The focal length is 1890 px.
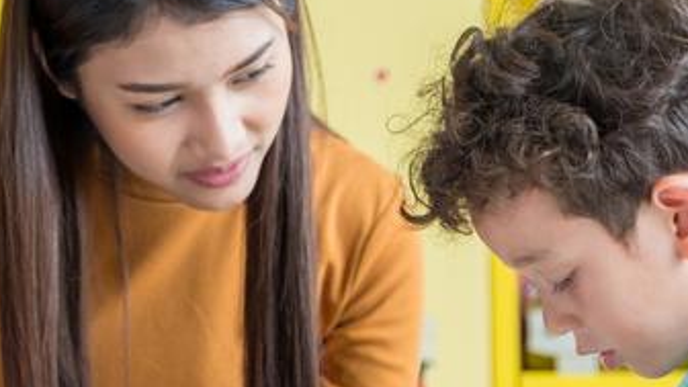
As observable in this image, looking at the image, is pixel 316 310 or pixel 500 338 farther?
pixel 500 338

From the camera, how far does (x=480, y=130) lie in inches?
44.6

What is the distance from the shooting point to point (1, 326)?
1.41m

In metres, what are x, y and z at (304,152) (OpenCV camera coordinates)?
(-0.03, -0.03, 1.43)

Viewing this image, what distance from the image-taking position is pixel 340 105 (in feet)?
6.78

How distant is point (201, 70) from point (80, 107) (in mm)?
204

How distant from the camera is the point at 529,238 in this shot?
1.11m

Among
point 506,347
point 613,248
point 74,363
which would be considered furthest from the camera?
point 506,347

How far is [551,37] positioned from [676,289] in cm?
17

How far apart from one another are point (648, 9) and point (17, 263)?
0.52 m

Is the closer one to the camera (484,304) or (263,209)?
(263,209)

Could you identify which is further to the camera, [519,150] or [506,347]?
[506,347]

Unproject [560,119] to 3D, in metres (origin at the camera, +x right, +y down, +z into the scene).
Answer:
(0.13, -0.04, 1.10)

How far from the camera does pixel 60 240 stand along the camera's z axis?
143 centimetres

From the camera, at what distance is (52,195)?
4.64ft

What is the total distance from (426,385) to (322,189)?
559 mm

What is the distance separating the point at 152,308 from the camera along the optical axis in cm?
148

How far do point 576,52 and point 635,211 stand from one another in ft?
0.33

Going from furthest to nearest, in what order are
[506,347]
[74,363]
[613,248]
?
[506,347] > [74,363] > [613,248]

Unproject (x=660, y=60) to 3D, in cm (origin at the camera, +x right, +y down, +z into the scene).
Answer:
(19, -8, 110)

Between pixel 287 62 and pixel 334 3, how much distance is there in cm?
76

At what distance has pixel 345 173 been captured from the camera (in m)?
1.53

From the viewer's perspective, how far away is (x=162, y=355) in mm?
1473
